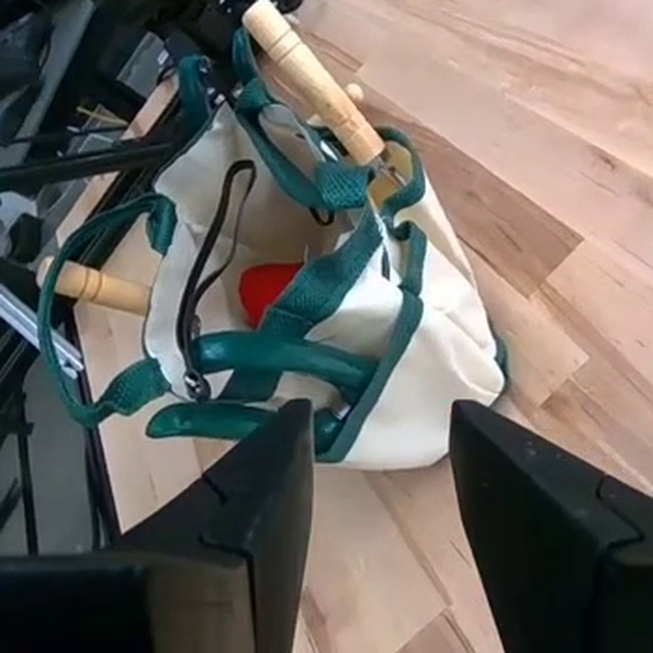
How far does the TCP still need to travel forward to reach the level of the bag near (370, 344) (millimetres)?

Roughly 123 mm.

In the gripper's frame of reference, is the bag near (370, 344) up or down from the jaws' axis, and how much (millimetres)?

38 mm down.

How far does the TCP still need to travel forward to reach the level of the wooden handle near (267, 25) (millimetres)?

Roughly 220 mm.

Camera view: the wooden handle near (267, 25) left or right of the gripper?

left

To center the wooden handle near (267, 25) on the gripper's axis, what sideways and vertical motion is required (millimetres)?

43 mm to the left and 86 mm up.

